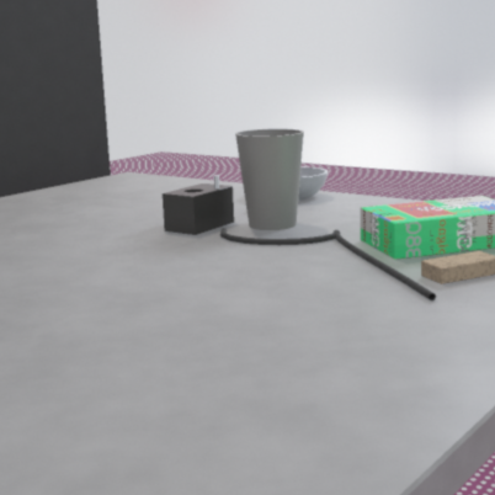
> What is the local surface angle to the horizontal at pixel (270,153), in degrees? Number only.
84
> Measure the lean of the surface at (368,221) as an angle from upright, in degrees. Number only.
0
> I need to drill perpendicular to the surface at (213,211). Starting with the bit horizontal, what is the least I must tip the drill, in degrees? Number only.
0
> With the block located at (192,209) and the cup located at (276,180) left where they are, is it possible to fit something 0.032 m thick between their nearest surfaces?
No
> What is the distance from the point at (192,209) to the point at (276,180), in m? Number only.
0.099
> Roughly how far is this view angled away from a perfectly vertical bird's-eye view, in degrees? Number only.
76
